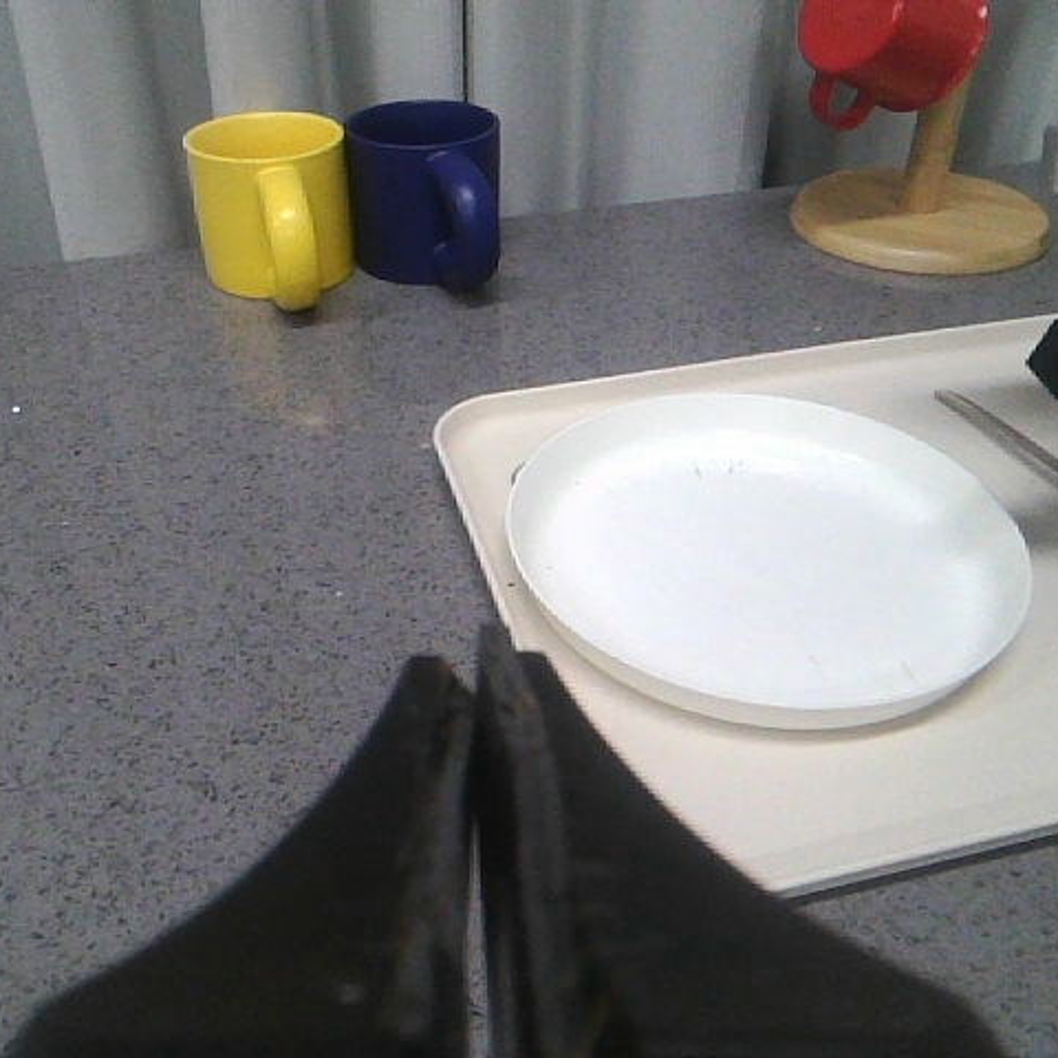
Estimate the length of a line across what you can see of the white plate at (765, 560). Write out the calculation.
Physical size ≈ 18.2 cm
Opposite edges: (508, 518), (1027, 604)
Apparent size = sqrt((1027 - 508)^2 + (604 - 518)^2) = 526 px
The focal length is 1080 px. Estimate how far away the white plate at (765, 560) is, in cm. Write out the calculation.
Depth = focal length * physical size / apparent size = 1080 * 18.2 / 526 = 37.4 cm
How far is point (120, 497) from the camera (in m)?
0.46
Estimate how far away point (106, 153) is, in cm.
64.0
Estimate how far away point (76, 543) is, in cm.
43.1
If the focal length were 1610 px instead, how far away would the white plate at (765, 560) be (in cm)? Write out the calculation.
Depth = focal length * physical size / apparent size = 1610 * 18.2 / 526 = 55.7 cm
